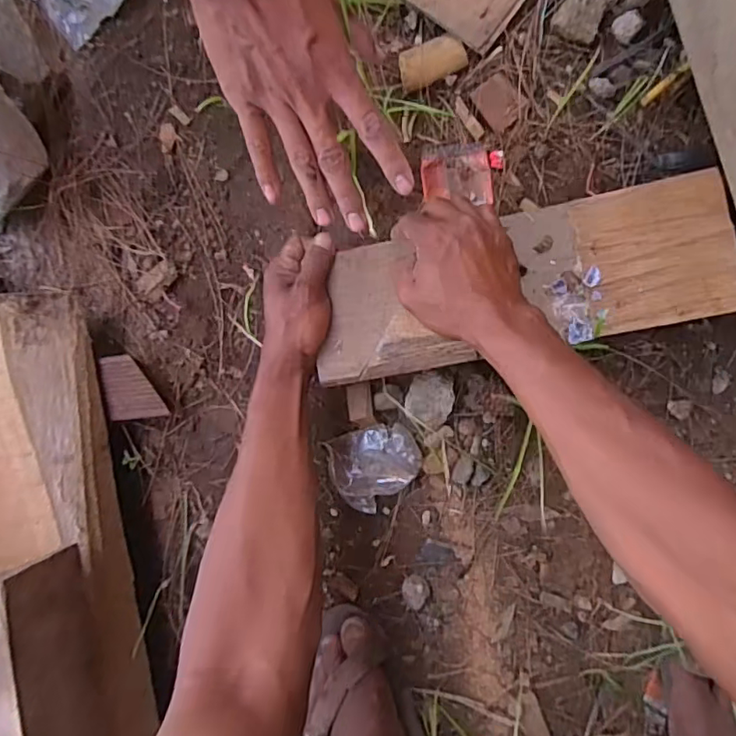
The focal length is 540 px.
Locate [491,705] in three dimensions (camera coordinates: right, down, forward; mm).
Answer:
(121, 321, 540)

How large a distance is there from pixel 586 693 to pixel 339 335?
0.416 meters

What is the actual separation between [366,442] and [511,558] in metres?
0.185

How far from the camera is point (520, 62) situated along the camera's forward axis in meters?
0.527

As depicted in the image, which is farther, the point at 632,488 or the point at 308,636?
the point at 308,636

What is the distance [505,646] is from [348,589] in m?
0.165

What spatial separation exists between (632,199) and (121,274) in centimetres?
51.8

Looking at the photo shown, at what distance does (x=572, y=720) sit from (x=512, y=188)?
0.522 metres

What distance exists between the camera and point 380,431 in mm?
565

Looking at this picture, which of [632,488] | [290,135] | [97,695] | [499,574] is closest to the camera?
[632,488]

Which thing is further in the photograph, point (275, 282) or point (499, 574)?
point (499, 574)

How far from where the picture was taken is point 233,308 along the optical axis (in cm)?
58.6

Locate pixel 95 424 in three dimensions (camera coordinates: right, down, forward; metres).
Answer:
(-0.265, 0.052, 0.553)

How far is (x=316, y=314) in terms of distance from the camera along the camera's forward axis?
47.1 centimetres

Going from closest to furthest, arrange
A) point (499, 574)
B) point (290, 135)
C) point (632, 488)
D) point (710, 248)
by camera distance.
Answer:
point (632, 488), point (290, 135), point (710, 248), point (499, 574)

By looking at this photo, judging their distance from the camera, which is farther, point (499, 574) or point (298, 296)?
point (499, 574)

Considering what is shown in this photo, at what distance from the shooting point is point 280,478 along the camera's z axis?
0.426 meters

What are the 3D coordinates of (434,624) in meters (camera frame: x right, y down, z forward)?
(0.070, 0.256, 0.564)

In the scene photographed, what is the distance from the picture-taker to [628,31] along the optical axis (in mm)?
502

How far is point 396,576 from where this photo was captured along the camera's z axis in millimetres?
573

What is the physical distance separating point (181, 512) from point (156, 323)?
0.205 meters

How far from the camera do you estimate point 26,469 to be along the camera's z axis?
0.512 meters

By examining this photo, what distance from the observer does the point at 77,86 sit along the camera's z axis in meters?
0.584
